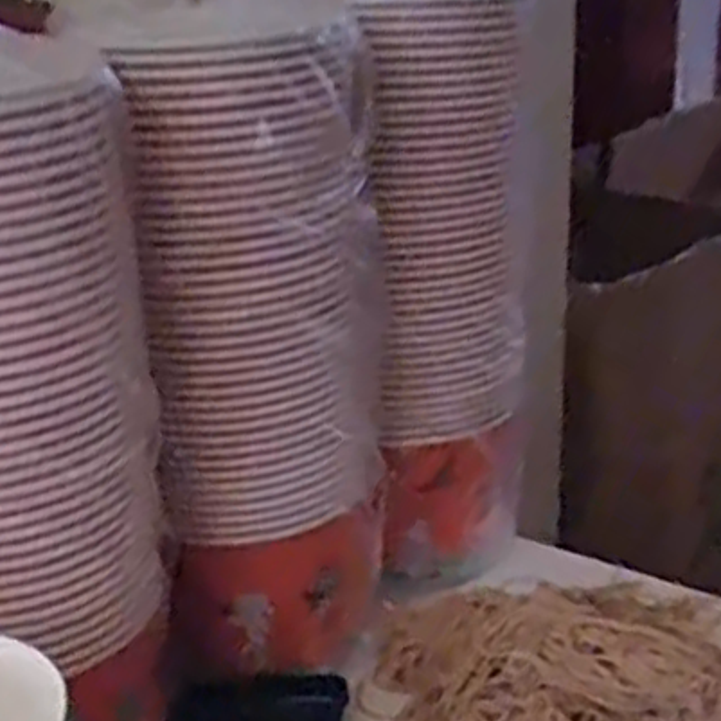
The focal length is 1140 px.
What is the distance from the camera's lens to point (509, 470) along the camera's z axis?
86.9cm

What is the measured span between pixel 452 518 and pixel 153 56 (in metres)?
0.414

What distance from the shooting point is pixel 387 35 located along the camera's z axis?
799 mm

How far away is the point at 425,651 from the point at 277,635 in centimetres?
9.7

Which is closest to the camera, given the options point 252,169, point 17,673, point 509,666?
point 17,673

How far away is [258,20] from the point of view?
61.3 centimetres

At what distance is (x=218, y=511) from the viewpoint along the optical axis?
69.2 cm

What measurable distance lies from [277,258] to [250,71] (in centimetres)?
9.9

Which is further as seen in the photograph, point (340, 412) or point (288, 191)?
point (340, 412)

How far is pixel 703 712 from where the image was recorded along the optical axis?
0.630 metres

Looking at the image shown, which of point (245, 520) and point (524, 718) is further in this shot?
point (245, 520)

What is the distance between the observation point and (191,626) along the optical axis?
27.85 inches

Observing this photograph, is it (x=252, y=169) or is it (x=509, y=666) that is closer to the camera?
(x=252, y=169)

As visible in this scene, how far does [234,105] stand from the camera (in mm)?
582

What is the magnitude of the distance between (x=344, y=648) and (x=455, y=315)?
0.789ft

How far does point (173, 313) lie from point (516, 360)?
12.69 inches

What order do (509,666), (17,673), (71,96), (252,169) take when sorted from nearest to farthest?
(17,673) < (71,96) < (252,169) < (509,666)

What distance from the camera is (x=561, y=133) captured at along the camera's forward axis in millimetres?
975

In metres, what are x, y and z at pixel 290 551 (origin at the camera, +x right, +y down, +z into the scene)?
(-0.044, 0.120, 0.716)

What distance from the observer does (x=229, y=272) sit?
0.618 m

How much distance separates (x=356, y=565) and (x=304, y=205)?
0.249m

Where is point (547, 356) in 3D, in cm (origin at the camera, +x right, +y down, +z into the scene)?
(17.6, -0.3, 108.9)

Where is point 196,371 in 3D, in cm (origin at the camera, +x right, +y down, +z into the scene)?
(-9.4, 0.6, 65.0)
